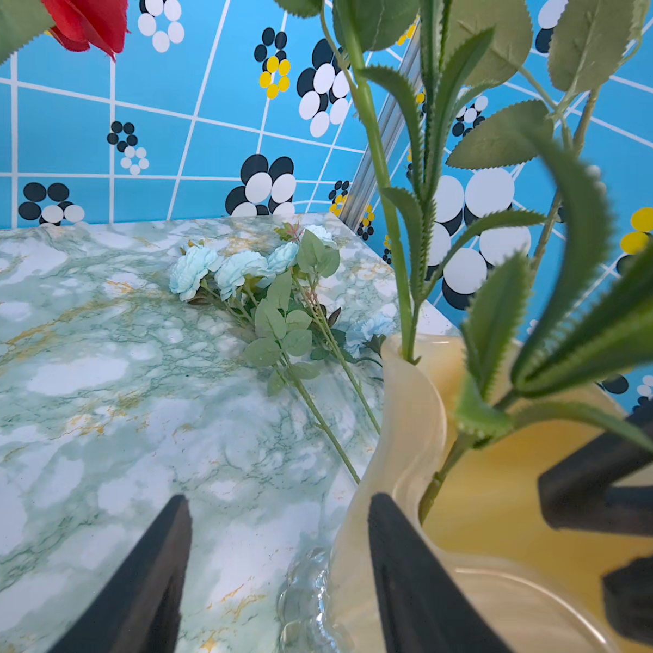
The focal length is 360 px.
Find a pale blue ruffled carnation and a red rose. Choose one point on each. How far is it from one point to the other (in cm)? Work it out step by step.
Pale blue ruffled carnation: at (199, 262), depth ≈ 45.6 cm
Red rose: at (90, 21), depth ≈ 16.7 cm
Difference in the image plane ≈ 7.0 cm
Depth difference = 45.6 - 16.7 = 28.9 cm
Straight-line distance = √(difference in the image plane² + depth difference²) = √(7.0² + 28.9²) = 29.7 cm
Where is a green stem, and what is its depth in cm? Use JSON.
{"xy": [286, 361], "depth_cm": 41.2}
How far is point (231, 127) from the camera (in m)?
0.561
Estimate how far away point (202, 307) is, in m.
0.478
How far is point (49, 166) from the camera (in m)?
0.459
